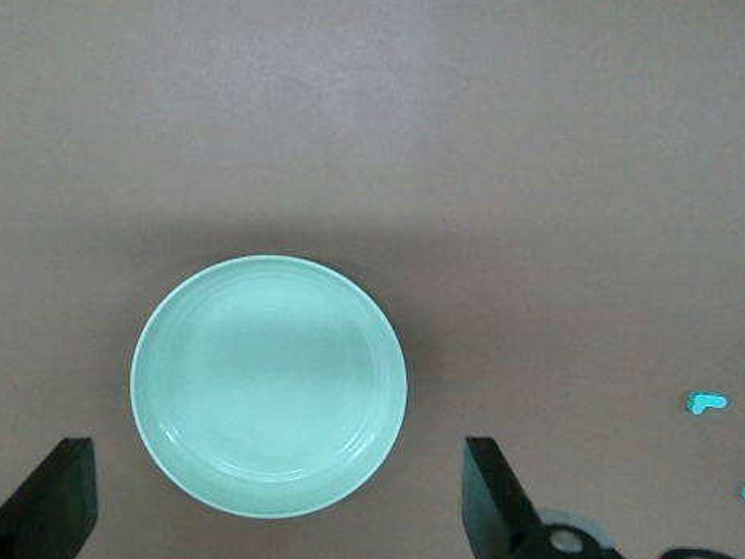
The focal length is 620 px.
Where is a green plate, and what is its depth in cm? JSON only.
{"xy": [270, 381], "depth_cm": 46.8}
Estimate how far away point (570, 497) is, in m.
0.485
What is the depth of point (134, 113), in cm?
44.6
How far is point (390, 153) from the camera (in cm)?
45.2
